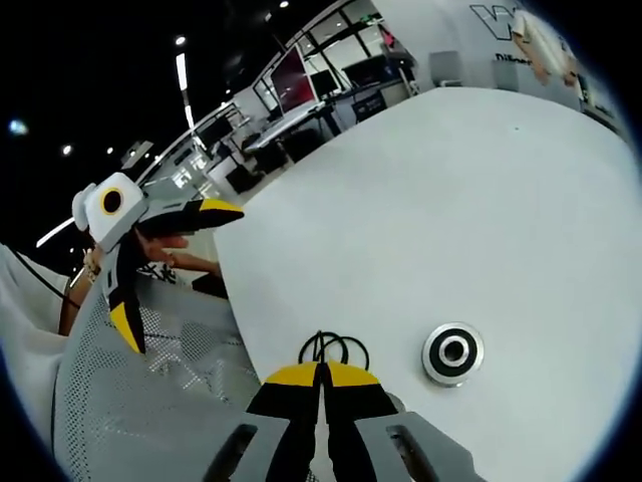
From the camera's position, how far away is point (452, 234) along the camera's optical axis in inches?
6.96

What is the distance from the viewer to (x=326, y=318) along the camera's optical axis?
185 mm

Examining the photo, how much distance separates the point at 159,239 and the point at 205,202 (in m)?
0.09

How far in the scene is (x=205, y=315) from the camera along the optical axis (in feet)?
0.79

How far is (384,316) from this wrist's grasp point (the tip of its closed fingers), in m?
0.06

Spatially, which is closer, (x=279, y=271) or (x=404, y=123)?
(x=279, y=271)

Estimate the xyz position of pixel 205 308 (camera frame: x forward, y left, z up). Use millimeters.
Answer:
(252, 159, -68)

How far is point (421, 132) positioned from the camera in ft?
1.18

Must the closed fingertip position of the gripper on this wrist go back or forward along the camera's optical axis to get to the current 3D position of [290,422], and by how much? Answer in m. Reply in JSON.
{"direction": "back", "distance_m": 0.075}

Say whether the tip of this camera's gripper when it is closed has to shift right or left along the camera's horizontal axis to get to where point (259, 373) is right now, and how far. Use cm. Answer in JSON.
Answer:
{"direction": "left", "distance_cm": 6.4}

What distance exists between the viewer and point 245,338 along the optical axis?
212mm

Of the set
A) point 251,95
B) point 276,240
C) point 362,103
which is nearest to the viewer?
point 276,240

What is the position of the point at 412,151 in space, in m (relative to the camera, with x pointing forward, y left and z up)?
(0.317, -0.159, 0.189)

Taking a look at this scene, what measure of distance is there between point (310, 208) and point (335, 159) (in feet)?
0.60

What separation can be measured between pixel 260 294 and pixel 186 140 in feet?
19.27

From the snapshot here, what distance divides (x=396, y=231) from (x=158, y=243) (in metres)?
0.29

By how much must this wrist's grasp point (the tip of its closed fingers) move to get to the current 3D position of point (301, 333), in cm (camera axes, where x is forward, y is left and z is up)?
(6.1, 2.3, -0.7)

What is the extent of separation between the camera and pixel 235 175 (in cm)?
339.1

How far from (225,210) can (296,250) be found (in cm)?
11.1

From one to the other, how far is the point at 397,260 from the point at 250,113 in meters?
5.96

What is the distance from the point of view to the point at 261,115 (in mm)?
4481

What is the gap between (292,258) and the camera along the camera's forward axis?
0.27 metres

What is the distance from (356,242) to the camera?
232 mm

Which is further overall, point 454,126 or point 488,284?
point 454,126

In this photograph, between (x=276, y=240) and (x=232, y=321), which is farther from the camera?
(x=276, y=240)

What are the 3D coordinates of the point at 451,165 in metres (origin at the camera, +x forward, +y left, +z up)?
(0.244, -0.186, 0.134)

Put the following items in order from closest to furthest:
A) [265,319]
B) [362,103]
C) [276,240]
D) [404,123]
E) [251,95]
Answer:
[265,319]
[276,240]
[404,123]
[362,103]
[251,95]
